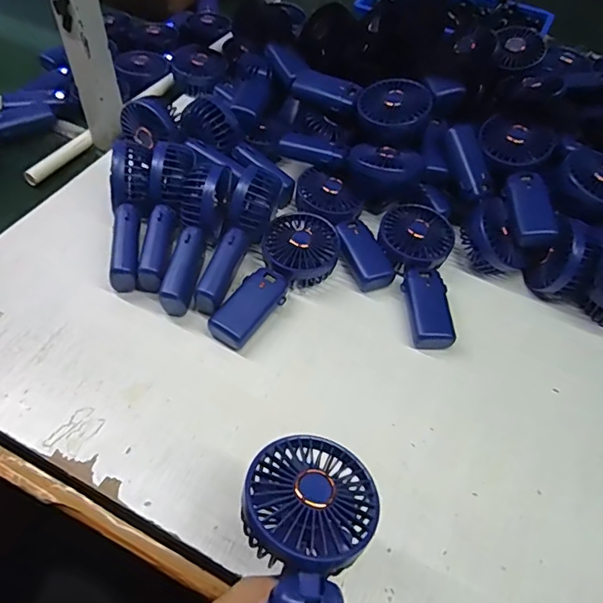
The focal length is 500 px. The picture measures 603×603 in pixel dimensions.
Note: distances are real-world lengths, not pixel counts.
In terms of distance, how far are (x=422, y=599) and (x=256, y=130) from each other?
0.583 metres

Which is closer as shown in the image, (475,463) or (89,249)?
(475,463)

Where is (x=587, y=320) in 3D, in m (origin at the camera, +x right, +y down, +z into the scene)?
(0.339, 0.022, 0.598)

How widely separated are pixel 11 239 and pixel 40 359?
0.587 ft

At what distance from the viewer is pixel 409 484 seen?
44.4 centimetres

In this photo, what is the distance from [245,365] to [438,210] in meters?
0.311

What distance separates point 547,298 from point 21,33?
1.177 m

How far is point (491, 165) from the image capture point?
0.618m

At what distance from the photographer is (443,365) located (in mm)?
529

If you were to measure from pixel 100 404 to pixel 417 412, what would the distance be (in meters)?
0.301

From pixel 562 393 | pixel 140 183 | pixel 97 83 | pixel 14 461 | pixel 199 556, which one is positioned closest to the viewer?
pixel 199 556

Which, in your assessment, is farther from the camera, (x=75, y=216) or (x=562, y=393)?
(x=75, y=216)

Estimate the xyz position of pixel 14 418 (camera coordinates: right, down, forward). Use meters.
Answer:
(-0.259, 0.105, 0.454)

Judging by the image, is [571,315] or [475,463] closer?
[475,463]

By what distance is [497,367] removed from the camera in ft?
1.761

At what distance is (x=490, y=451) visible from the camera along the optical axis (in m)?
0.472

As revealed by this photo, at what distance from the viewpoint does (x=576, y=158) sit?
1.920 ft

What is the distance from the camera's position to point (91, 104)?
2.211 feet

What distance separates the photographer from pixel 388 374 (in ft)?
1.685

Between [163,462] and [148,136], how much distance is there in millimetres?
426

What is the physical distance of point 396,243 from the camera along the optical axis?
23.26 inches

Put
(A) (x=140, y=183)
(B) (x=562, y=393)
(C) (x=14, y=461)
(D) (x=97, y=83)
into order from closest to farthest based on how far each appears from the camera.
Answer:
(C) (x=14, y=461) → (B) (x=562, y=393) → (A) (x=140, y=183) → (D) (x=97, y=83)

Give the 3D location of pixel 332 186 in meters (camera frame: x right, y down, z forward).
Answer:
(0.038, -0.145, 0.632)
